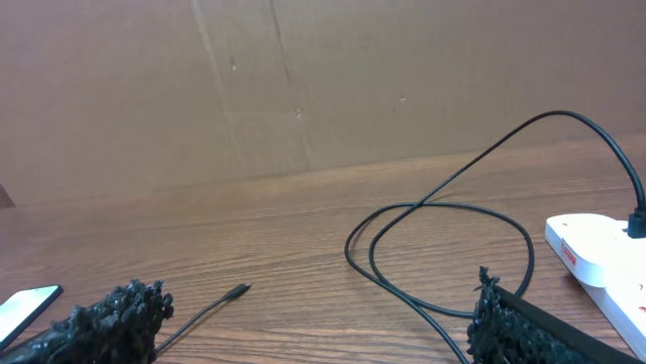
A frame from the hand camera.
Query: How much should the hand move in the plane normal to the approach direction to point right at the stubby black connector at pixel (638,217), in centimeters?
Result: right: 26.2, down: 6.8
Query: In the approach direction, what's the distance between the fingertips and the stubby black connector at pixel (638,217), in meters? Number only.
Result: 0.162
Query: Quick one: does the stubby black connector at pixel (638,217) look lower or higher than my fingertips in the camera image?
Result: higher
